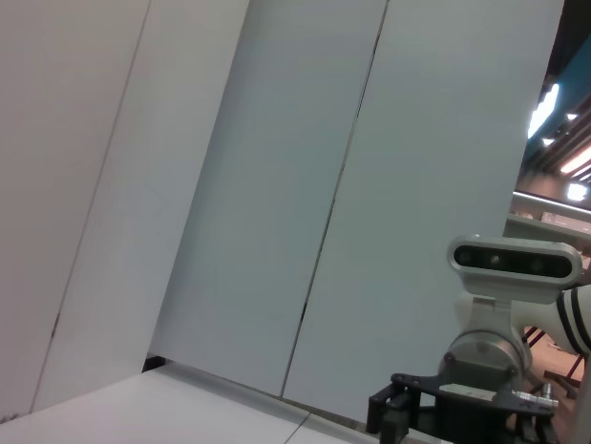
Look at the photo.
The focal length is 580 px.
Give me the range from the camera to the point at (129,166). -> 1.07 m
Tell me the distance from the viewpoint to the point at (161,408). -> 1.16 m
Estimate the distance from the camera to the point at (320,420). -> 1.30 m
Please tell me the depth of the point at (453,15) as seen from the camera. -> 1.24 m
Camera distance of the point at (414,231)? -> 1.25 m
